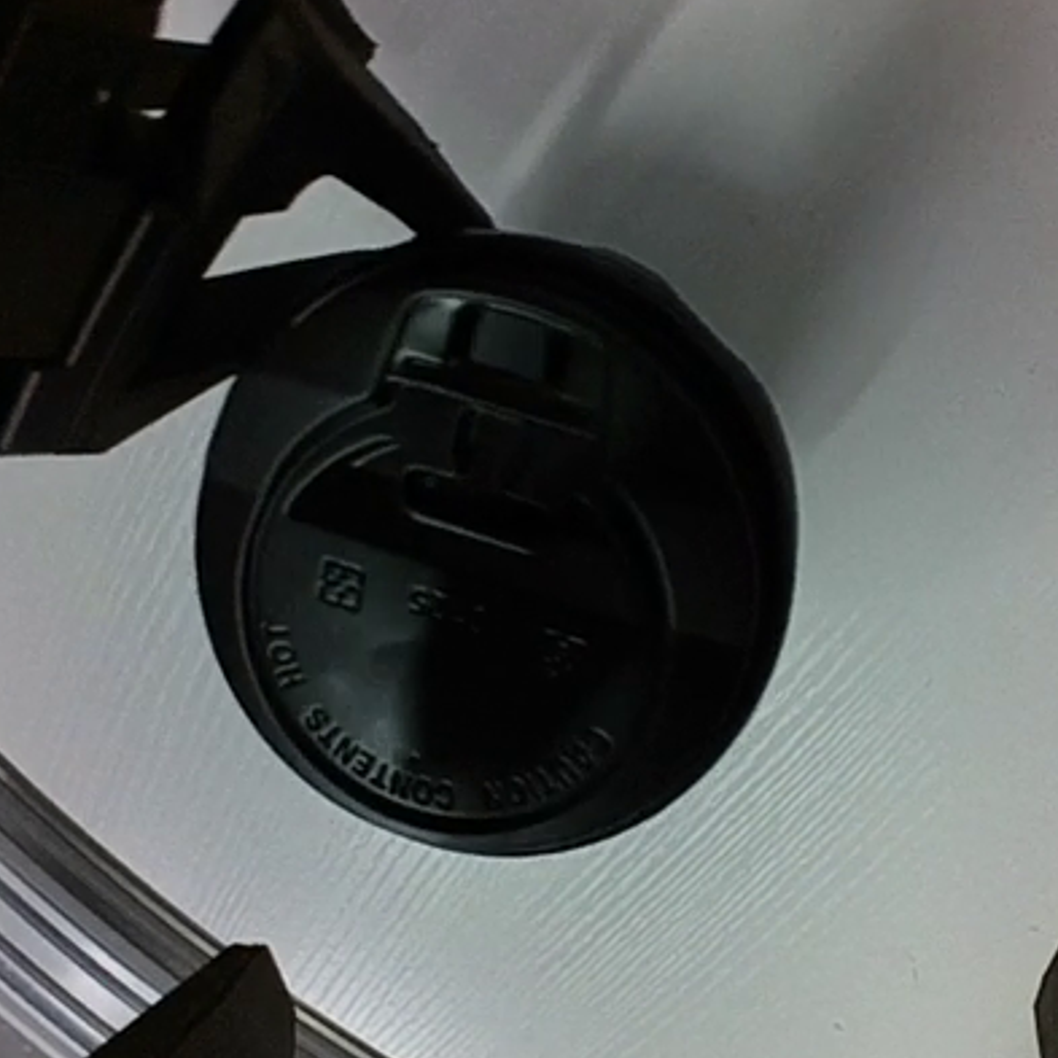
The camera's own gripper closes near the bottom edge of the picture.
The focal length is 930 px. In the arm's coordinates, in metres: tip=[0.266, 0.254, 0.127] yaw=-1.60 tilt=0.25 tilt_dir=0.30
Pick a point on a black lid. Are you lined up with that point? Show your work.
Black lid: at (502, 518)
Spot straight below the gripper: (708, 630)
Gap right in the image ≈ -0.023 m
Gap up in the image ≈ 0.047 m
Image right, in the arm's axes = (cos(yaw), sin(yaw)) = (cos(-1.60), sin(-1.60)) = (-0.029, -1.000)
Image up, in the arm's axes = (-sin(yaw), cos(yaw)) = (1.000, -0.029)
Move = gap right × image right + gap up × image up = -0.023 × (-0.029, -1.000) + 0.047 × (1.000, -0.029) = (0.048, 0.022) m
New position = tip + move = (0.266, 0.254) + (0.048, 0.022) = (0.314, 0.276) m
Length of the move = √(0.048² + 0.022²) = 0.053 m
Lined up (within 0.02 m)? 0.053 ≥ 0.02, so no
